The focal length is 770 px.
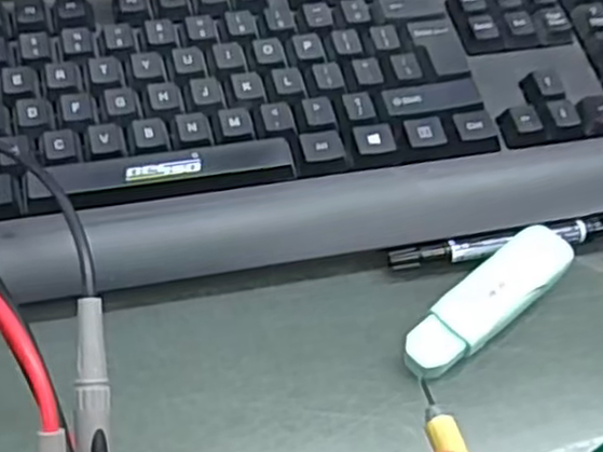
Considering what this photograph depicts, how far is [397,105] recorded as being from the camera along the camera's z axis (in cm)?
36.8

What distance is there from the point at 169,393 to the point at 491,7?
0.253 meters

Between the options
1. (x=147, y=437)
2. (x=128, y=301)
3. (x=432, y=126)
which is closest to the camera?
(x=147, y=437)

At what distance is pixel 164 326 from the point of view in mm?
317

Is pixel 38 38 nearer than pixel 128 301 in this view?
No

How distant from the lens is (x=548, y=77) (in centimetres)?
38.9

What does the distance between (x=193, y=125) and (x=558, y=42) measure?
0.192 m

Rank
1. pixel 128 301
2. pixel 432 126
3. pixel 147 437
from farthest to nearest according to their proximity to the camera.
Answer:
pixel 432 126 → pixel 128 301 → pixel 147 437

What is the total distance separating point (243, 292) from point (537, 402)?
130mm

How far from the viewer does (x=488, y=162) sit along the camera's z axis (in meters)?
0.365

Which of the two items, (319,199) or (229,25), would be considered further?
(229,25)

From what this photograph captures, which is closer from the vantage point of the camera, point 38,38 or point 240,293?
point 240,293

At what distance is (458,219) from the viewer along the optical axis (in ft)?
1.151

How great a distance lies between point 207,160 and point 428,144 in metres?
0.100

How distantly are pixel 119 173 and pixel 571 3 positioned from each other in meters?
0.250

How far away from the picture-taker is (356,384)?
31.0cm

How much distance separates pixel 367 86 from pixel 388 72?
14 millimetres

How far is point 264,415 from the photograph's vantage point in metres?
0.298

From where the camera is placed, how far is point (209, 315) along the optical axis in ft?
1.062

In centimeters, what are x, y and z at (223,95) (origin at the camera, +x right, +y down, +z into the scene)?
(-3.6, -5.8, 35.9)

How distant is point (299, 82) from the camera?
370mm

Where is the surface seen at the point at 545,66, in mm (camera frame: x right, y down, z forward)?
(117, -75, 395)

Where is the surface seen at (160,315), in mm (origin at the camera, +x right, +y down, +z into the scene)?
(-60, 38, 320)
